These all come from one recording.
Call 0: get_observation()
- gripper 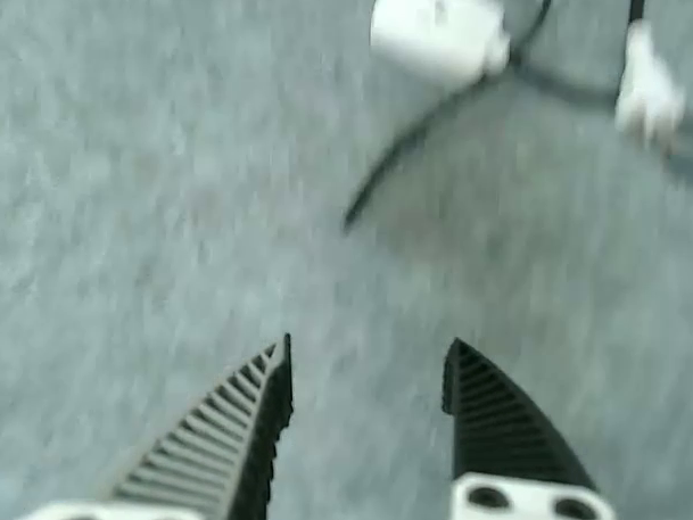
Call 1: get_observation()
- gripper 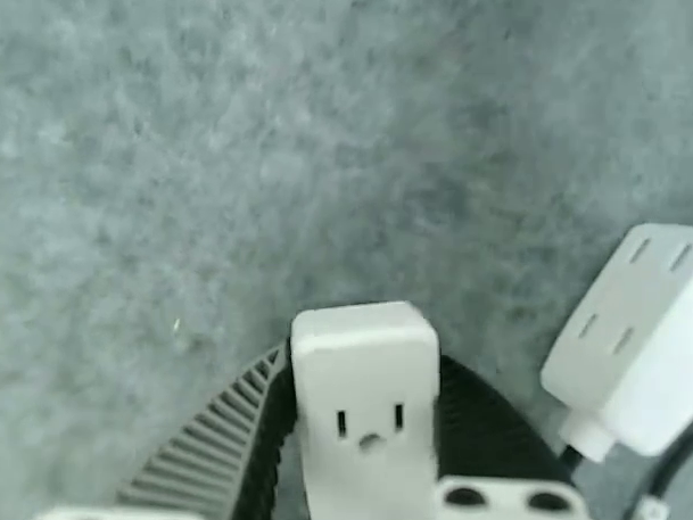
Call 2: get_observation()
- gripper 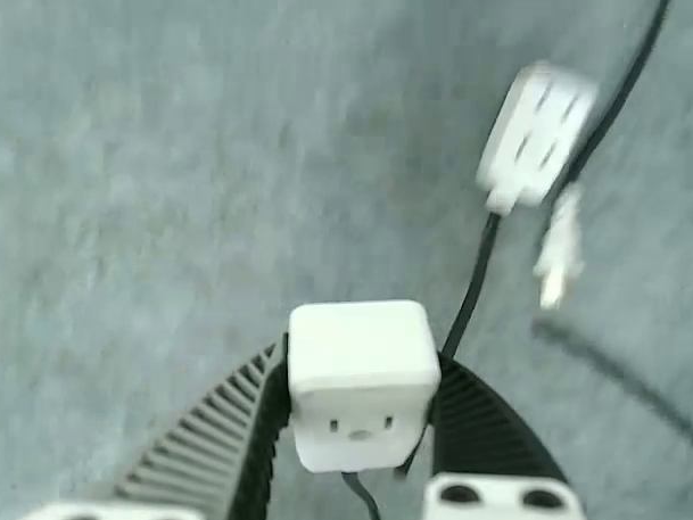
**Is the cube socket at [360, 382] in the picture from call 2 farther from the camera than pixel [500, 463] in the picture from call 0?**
Yep.

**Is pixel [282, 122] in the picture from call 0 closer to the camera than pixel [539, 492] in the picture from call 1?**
Nope.

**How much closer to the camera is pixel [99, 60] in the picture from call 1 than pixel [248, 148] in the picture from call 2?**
9.8 cm.

